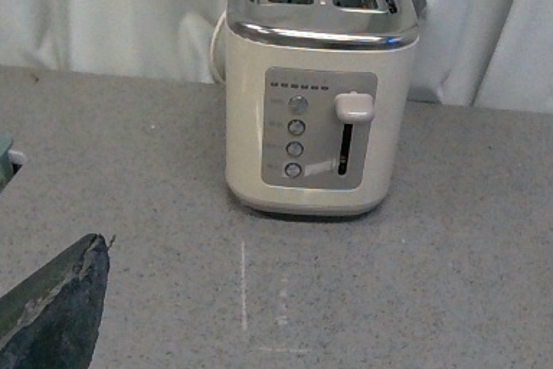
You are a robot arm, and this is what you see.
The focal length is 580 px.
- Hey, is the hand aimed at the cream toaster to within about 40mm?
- No.
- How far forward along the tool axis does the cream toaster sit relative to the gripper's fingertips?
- 324mm.
